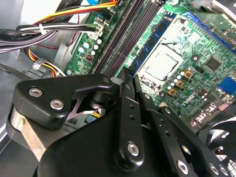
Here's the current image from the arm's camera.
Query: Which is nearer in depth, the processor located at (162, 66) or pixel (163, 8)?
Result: Should be pixel (163, 8).
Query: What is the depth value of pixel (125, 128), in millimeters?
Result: Depth: 75 mm.
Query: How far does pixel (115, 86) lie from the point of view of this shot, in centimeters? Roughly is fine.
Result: About 13 cm.
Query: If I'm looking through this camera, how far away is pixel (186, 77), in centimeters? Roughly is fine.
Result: Close to 23 cm.
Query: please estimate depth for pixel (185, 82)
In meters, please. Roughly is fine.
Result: It's roughly 0.23 m from the lens.
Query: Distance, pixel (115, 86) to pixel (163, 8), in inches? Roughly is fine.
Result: It's about 5 in.
